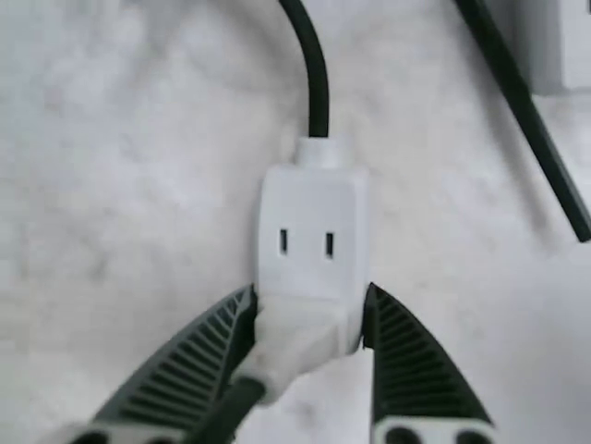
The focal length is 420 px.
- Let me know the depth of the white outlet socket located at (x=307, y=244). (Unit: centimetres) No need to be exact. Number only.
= 11
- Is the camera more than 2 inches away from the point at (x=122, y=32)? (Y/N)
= Y.
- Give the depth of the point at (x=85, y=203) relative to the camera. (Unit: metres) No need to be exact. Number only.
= 0.14
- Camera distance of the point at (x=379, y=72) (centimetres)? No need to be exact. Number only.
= 12
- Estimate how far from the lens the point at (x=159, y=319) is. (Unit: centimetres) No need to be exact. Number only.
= 15
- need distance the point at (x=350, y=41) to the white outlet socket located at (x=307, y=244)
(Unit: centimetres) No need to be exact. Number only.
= 6
